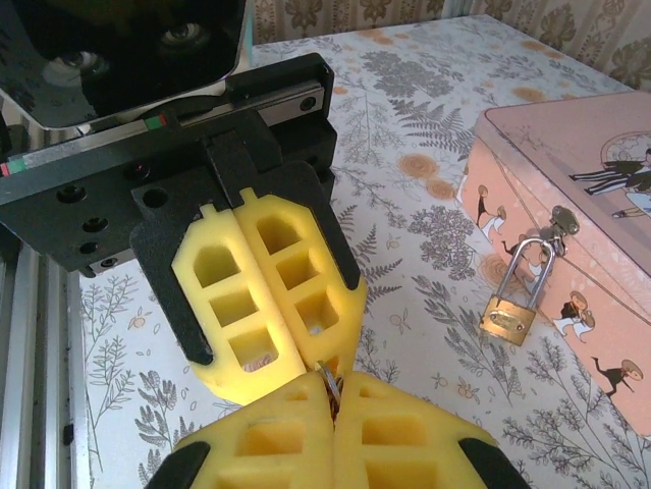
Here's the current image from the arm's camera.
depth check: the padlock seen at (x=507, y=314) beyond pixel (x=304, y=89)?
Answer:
yes
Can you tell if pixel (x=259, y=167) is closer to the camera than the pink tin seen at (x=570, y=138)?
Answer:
yes
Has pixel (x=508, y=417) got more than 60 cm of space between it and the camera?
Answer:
no
